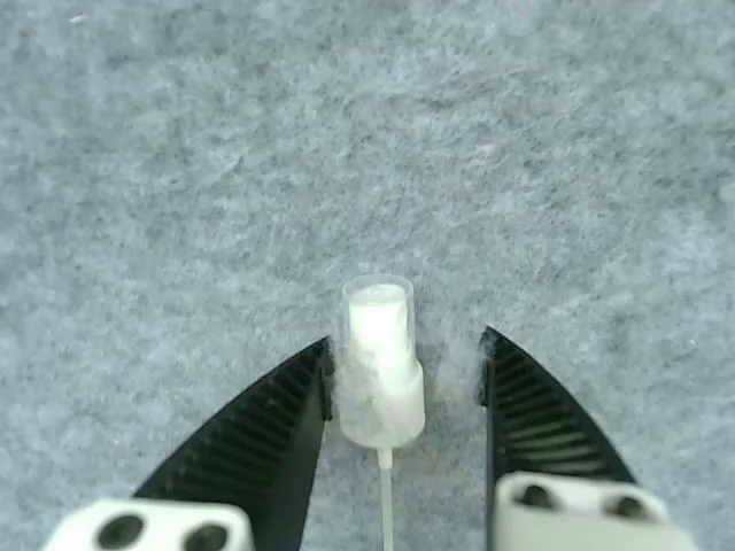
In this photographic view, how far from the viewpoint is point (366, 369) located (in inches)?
4.66

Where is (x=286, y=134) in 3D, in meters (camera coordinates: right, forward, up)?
(-0.018, 0.117, 0.032)

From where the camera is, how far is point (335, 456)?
0.532 ft

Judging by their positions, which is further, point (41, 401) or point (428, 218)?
point (41, 401)

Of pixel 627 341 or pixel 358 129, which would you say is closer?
pixel 358 129

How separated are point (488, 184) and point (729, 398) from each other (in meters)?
0.10

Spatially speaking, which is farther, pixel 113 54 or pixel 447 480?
pixel 447 480

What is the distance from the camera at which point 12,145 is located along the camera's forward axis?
119 millimetres

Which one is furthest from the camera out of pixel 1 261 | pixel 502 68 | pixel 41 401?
pixel 41 401

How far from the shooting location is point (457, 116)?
11.4 cm

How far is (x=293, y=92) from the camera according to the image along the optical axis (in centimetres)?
11.2

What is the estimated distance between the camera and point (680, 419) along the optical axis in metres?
0.15

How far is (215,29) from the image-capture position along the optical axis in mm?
107

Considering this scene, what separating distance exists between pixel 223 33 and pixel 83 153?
4.3 centimetres

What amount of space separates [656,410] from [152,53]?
6.33 inches

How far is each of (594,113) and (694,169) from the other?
2.8cm

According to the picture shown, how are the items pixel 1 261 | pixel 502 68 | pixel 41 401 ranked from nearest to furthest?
pixel 502 68, pixel 1 261, pixel 41 401

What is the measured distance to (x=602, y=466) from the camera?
8.0 centimetres

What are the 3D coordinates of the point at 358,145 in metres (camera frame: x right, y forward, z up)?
(-0.002, 0.117, 0.029)

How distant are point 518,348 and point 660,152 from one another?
5.4 cm

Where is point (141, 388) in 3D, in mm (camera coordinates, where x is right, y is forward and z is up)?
(-66, 151, -33)

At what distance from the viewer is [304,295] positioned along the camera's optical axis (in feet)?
0.45
